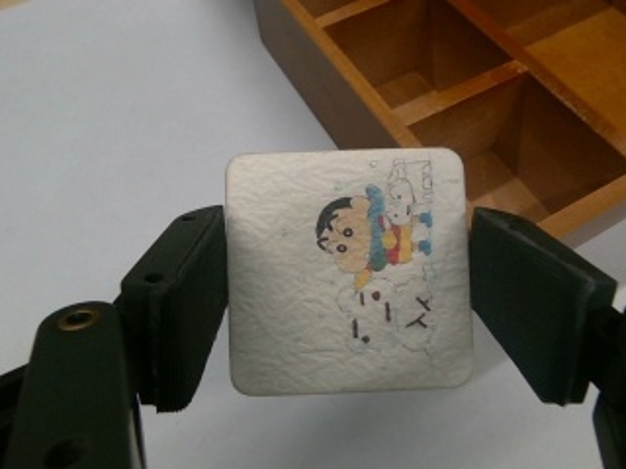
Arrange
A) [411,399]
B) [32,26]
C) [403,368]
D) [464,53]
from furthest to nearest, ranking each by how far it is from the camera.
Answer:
[32,26], [464,53], [411,399], [403,368]

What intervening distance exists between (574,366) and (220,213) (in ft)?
0.231

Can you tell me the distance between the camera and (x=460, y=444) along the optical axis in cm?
15.1

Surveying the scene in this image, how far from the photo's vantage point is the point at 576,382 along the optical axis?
0.066m

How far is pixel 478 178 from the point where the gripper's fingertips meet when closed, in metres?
0.113

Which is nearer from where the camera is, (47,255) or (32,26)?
(47,255)

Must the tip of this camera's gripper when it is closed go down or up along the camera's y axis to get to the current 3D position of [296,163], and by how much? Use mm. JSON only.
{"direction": "up", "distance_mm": 23}

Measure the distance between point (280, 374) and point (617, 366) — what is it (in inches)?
2.41

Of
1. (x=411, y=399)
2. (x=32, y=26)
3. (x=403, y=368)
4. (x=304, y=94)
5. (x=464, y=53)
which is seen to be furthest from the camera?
(x=32, y=26)

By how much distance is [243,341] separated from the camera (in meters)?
0.092

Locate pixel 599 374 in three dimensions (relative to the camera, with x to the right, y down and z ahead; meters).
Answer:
(0.044, 0.022, 0.064)

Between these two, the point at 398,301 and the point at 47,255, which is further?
the point at 47,255

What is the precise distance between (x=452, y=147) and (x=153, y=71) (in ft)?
0.579

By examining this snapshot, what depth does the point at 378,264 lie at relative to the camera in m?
0.092

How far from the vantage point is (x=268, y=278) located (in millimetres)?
92

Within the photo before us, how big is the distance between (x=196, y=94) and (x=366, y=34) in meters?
0.101

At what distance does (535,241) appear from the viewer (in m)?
0.076

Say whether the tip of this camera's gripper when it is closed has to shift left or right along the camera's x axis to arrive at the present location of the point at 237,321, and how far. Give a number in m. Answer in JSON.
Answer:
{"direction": "left", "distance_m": 0.028}

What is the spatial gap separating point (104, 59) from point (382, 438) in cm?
25.5

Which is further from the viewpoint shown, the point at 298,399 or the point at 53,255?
the point at 53,255

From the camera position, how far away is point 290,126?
223 millimetres

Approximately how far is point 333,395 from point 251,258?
91 mm

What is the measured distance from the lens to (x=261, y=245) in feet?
0.305

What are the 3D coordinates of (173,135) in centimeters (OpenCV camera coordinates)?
(-7.4, -5.2, 22.5)

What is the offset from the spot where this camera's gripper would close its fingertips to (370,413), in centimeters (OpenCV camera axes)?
(1.0, 5.9, 4.4)

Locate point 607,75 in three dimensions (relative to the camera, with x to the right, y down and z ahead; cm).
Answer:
(15.7, -8.5, 22.1)

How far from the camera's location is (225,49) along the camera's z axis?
0.253 meters
